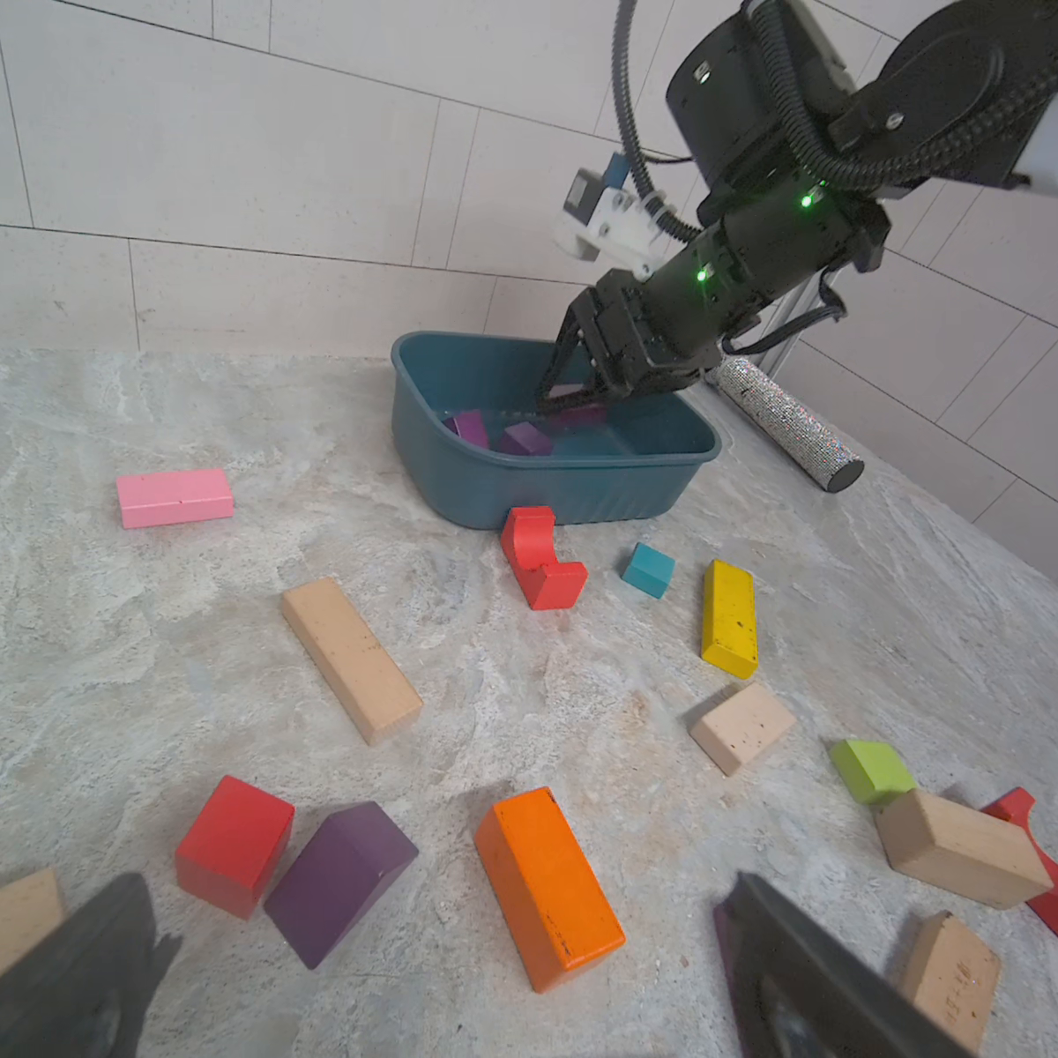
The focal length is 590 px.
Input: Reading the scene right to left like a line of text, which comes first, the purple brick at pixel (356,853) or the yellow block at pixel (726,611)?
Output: the yellow block
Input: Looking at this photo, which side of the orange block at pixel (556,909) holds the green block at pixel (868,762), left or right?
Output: right
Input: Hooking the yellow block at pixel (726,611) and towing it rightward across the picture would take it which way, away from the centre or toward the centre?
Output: away from the centre
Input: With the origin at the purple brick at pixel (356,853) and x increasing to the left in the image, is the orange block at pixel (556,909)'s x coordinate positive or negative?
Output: negative
